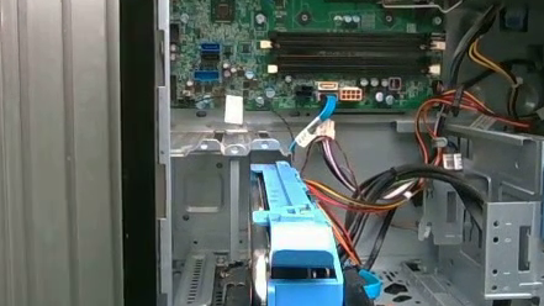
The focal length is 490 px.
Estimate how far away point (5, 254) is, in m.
0.447
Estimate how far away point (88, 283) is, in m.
0.450
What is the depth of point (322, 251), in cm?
13.5
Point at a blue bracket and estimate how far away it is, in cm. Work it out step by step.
Pixel: (307, 279)
Endpoints: (270, 272), (339, 266)
Size in the image = sqrt((339 - 270)**2 + (272 - 266)**2) = 69 px
True size ~ 2.0 cm
Distance = focal length * true size / size in the image = 490 * 2.0 / 69 = 14.2 cm
